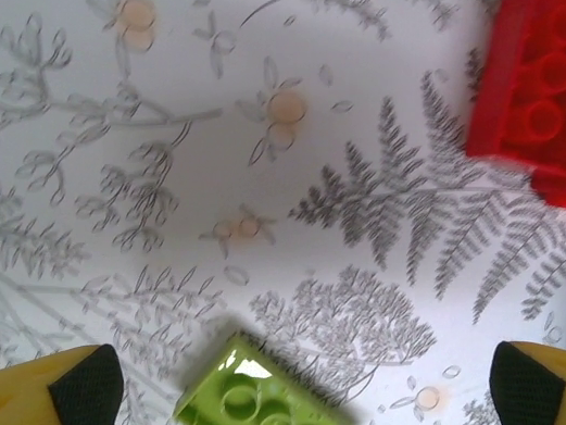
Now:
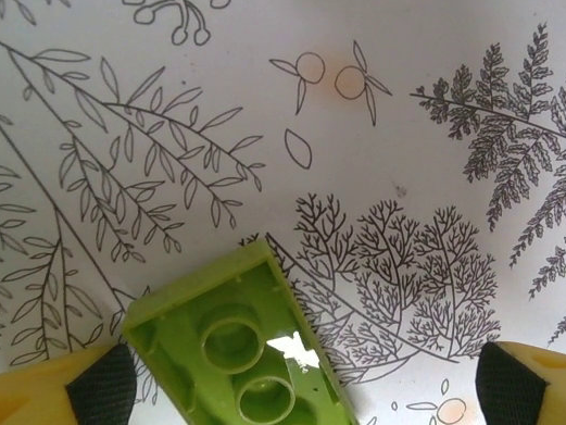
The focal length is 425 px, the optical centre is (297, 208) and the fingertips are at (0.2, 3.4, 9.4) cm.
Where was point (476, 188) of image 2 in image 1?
[359, 248]
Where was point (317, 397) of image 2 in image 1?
[315, 420]
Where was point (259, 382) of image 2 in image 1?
[272, 422]
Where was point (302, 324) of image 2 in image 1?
[280, 376]
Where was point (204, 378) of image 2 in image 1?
out of view
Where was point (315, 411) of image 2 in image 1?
out of view
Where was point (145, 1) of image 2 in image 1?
[123, 239]
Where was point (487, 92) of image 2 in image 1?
[334, 193]
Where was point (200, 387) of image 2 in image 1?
out of view
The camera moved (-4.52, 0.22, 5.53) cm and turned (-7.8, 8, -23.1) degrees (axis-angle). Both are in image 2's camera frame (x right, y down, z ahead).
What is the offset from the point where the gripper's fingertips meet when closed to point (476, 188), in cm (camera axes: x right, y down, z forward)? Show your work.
Match in image 1: (359, 248)
Lens distortion: small
Corrected for the turn = (359, 248) rotated by (7.8, -8, 23.1) degrees = (292, 200)
Parallax in x = 292 - 476 = -184 px
Pixels from centre = 292 - 297 = -5 px
Depth = (focal length × move right - pixels from centre × move ahead) / parallax = (425 × (-4.52) - (-5) × 5.53) / (-184) = (-1921 - (-27.65)) / (-184) = -1893.35 / (-184) = 10.3 cm
Right of the camera = (x - centre x) × depth / focal length = (476 - 297) × 10.3 / 425 = 4.3 cm
Down from the camera = (y - centre y) × depth / focal length = (188 - 208) × 10.3 / 425 = -0.5 cm
Offset = (right, down, depth) - fingertips = (4.3, -0.5, 10.3) - (0.2, 3.4, 9.4) = (4.1, -3.9, 0.9) cm
Between the fingers? no
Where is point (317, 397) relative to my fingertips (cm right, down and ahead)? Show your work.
Match in image 1: (315, 420)
Lens distortion: small
Corrected for the turn = (315, 420) rotated by (7.8, -8, 23.1) degrees = (187, 335)
Parallax in x = 187 - 317 = -130 px
Pixels from centre = 187 - 297 = -110 px
Depth = (focal length × move right - pixels from centre × move ahead) / parallax = (425 × (-4.52) - (-110) × 5.53) / (-130) = (-1921 - (-608.3)) / (-130) = -1312.7 / (-130) = 10.1 cm
Right of the camera = (x - centre x) × depth / focal length = (317 - 297) × 10.1 / 425 = 0.5 cm
Down from the camera = (y - centre y) × depth / focal length = (397 - 208) × 10.1 / 425 = 4.5 cm
Offset = (right, down, depth) - fingertips = (0.5, 4.5, 10.1) - (0.2, 3.4, 9.4) = (0.3, 1.1, 0.7) cm
Between the fingers? maybe
